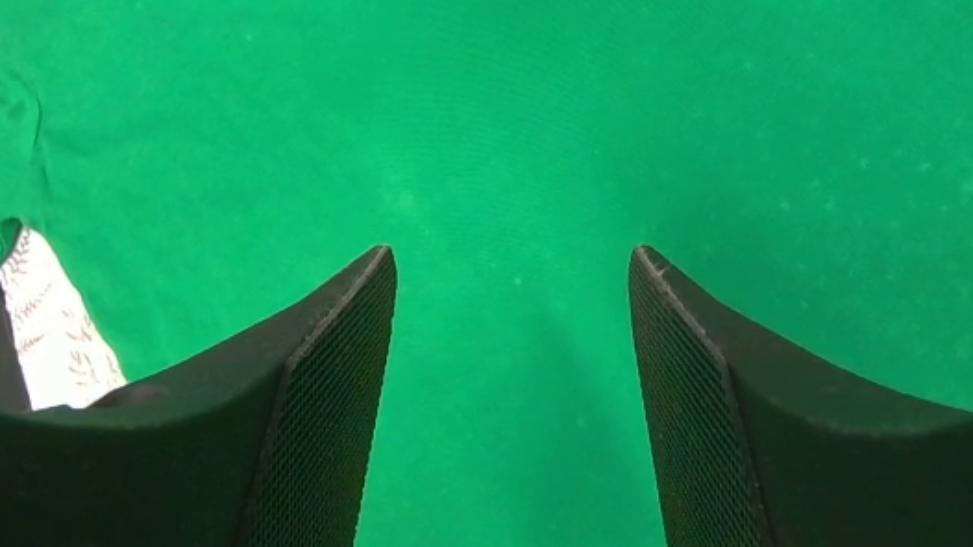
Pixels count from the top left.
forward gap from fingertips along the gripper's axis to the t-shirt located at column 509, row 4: 161 mm
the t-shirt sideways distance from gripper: 2 mm left
